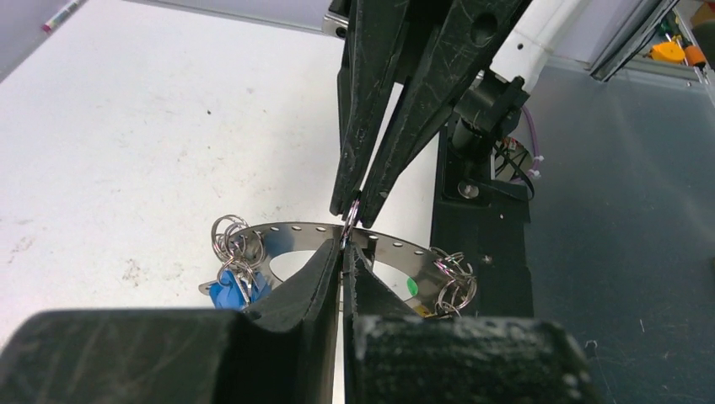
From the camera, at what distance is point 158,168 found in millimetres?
513

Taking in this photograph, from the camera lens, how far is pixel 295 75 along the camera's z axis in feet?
2.079

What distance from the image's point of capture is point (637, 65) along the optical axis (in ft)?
2.393

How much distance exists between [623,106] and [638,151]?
108 mm

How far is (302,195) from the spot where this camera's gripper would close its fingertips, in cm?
36.6

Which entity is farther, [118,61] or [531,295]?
[118,61]

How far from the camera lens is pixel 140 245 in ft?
1.480

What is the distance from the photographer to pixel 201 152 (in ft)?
1.746

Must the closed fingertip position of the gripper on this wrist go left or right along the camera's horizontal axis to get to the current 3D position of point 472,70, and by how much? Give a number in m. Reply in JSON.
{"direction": "right", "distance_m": 0.046}

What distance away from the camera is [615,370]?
416mm

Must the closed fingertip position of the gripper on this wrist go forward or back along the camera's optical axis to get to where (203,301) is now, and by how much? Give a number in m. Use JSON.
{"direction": "forward", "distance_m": 0.272}

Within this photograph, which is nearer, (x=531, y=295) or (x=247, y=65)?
(x=531, y=295)

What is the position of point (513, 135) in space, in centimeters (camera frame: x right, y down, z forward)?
(26.1, -11.9, 60.2)

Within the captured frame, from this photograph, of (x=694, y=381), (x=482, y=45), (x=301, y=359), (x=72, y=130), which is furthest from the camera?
(x=72, y=130)

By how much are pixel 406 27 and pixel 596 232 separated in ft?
1.688

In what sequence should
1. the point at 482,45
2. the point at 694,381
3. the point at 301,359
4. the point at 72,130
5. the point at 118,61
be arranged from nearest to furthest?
the point at 301,359 → the point at 482,45 → the point at 694,381 → the point at 72,130 → the point at 118,61

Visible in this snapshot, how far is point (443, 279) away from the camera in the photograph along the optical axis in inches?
7.12

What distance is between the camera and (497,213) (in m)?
0.513

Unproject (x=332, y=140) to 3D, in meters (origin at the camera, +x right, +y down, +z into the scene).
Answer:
(-0.035, -0.101, 0.563)

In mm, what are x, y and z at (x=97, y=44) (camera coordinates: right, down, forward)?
(-458, -289, 640)

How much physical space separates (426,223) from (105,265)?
0.405 metres

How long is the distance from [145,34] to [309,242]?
698mm

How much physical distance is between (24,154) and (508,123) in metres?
0.663

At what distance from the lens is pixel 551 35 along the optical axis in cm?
39.9

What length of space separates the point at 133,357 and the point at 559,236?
1.848 feet

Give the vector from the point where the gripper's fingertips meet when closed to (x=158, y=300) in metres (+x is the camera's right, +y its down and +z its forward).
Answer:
(-0.222, 0.091, 0.269)
